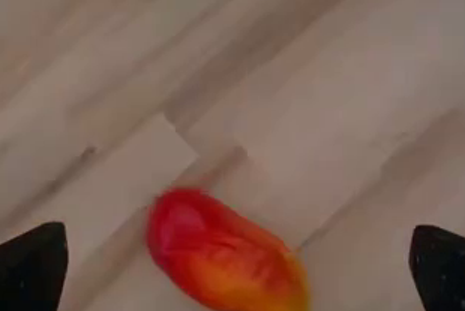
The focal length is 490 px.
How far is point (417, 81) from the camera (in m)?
0.346
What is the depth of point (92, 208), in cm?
33.1
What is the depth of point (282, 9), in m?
0.337
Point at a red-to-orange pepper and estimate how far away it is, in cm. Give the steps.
Position in the image: (228, 262)
Edge pixels: (204, 304), (254, 222)
Size in pixels = √((254 − 204)² + (304 − 222)²) = 96 px
Physical size ≈ 5.8 cm
Distance from the camera = focal length × physical size ÷ size in pixels = 490 × 5.8 ÷ 96 = 29.6 cm
